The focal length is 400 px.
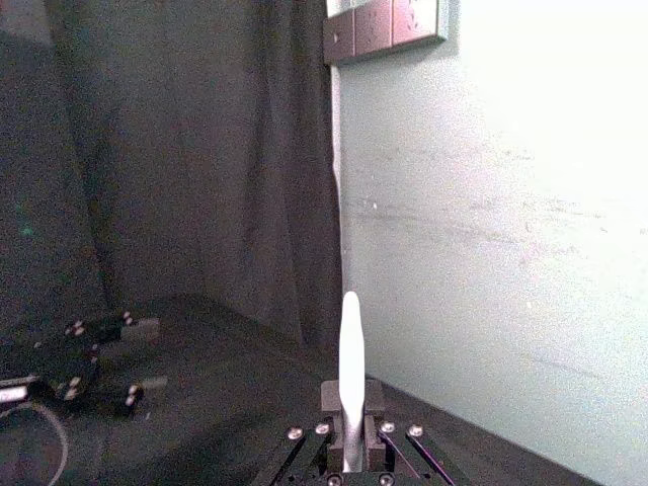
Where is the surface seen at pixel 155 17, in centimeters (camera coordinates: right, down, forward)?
(-30.5, -41.2, 71.8)

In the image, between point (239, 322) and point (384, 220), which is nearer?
point (239, 322)

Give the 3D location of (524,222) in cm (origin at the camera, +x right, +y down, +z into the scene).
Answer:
(32.7, -3.5, 64.4)

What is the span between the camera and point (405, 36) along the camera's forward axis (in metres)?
0.698

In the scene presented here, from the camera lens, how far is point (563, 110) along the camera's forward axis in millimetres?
580

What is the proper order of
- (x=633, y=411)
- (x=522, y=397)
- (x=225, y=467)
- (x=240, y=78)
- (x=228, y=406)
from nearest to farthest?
(x=225, y=467), (x=228, y=406), (x=633, y=411), (x=522, y=397), (x=240, y=78)

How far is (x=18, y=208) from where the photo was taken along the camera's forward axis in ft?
2.182

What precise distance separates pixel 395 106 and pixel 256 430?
628 millimetres

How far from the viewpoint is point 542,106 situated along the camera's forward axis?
60.0 cm

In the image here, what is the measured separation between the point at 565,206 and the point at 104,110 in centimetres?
78.9

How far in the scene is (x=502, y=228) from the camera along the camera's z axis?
0.670 meters

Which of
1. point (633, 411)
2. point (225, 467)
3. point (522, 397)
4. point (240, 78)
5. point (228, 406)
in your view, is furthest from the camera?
point (240, 78)

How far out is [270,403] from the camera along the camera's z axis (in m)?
0.464

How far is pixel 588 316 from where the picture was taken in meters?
0.599

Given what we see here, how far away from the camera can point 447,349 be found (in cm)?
78.3

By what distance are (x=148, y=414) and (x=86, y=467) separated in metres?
0.082

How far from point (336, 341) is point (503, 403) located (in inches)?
15.06

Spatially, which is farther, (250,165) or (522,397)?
(250,165)

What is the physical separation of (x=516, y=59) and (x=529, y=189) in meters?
0.203

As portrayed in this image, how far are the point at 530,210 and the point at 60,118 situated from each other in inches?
31.24

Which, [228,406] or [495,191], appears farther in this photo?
[495,191]

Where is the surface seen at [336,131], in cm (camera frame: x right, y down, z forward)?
(3.0, -25.2, 89.1)

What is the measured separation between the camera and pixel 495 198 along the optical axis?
671mm
